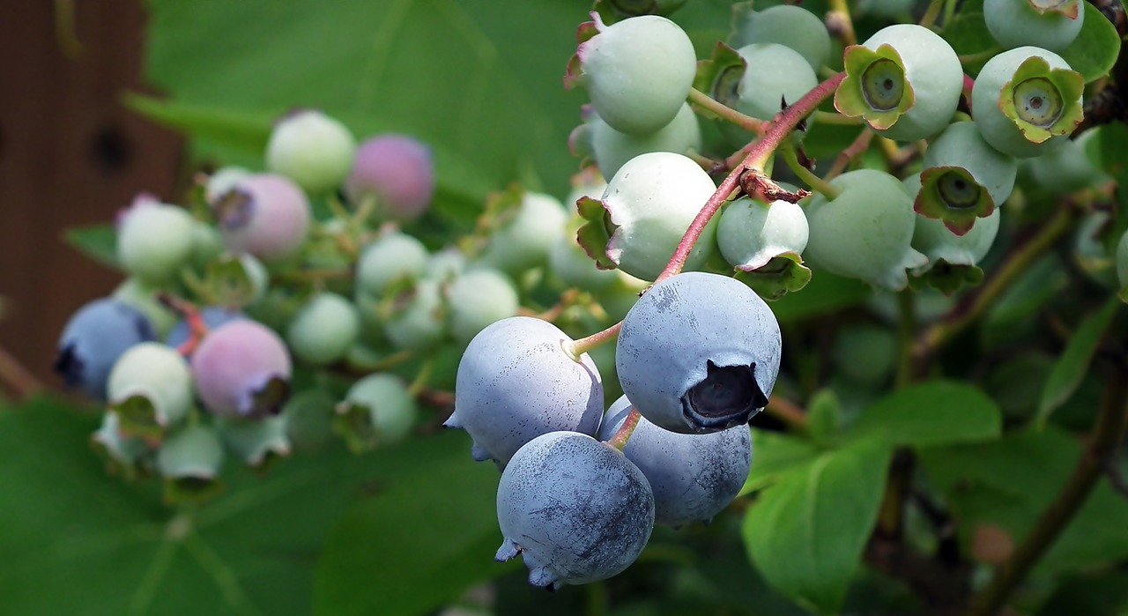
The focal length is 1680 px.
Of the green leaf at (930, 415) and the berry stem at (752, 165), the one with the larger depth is the green leaf.
